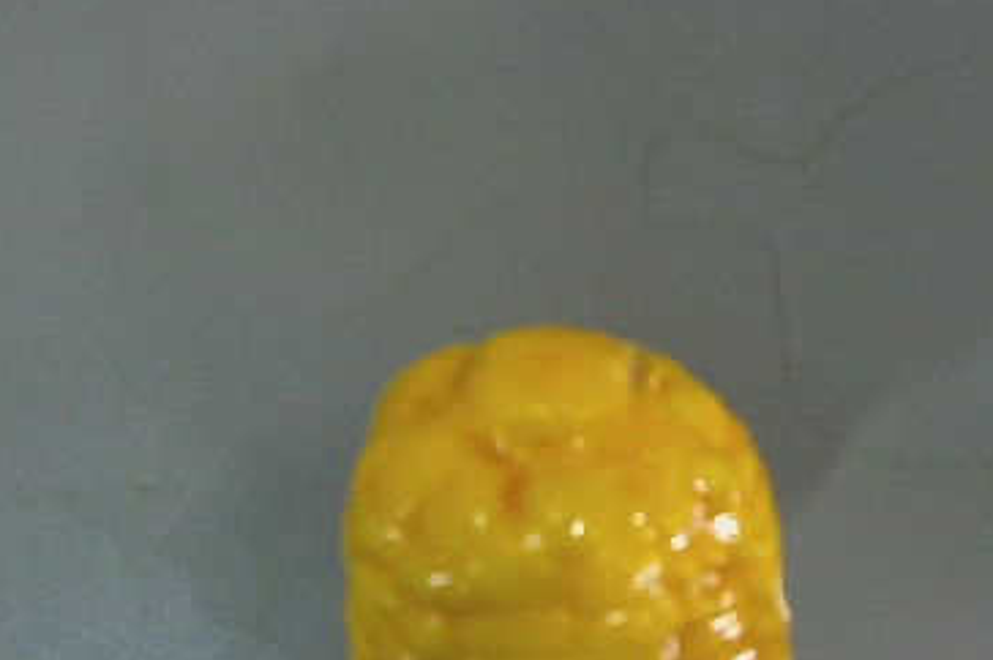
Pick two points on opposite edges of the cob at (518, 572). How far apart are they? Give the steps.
True size ≈ 4.9 cm
Endpoints: (345, 572), (784, 572)
Size in pixels = 784 − 345 = 439 px
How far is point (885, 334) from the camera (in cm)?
19.9
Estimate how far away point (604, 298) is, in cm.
20.3
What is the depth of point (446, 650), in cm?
12.9
